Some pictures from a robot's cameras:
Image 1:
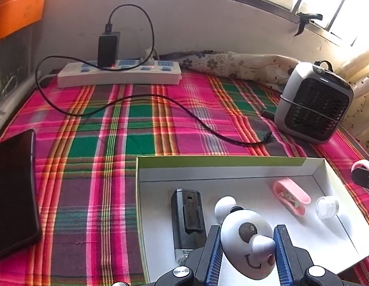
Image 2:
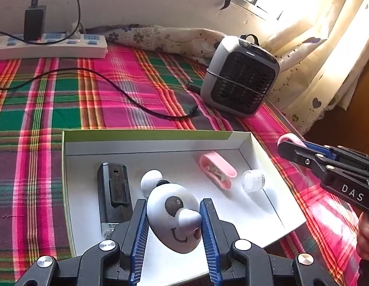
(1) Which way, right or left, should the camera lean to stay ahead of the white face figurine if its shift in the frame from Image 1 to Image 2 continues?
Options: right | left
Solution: left
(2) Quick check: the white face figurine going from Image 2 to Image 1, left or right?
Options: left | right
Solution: right
